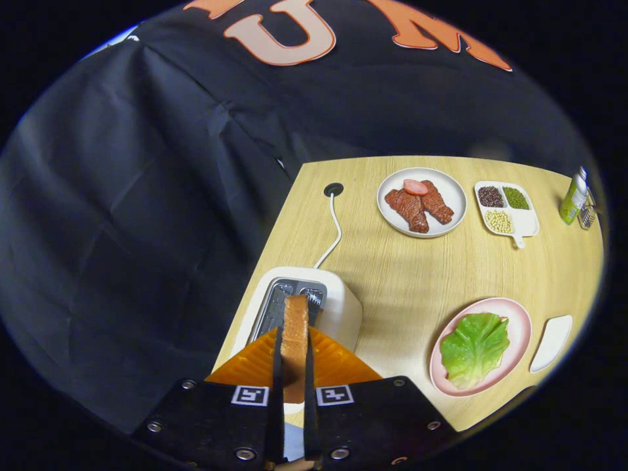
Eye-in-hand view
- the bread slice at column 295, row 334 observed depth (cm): 11.6
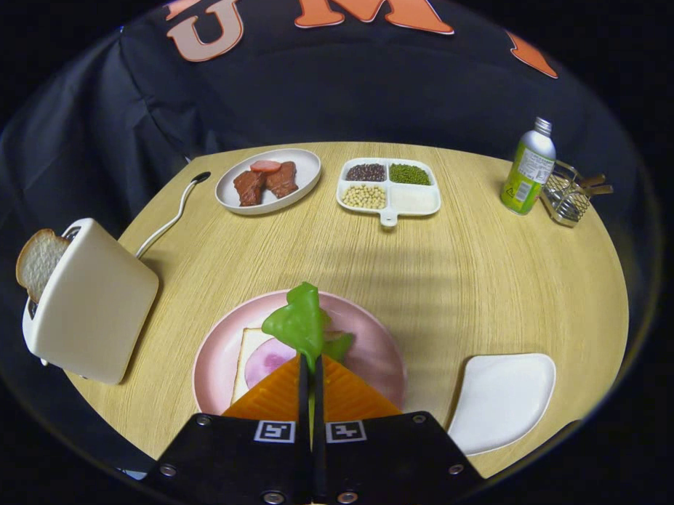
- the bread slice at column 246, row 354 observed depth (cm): 19.9
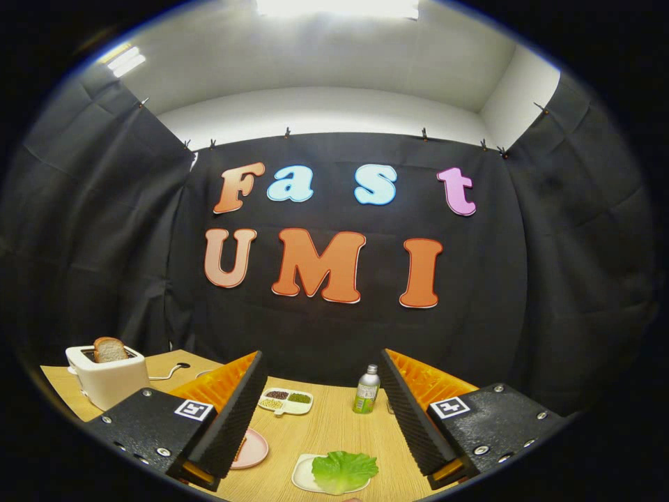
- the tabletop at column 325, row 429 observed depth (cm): 40.4
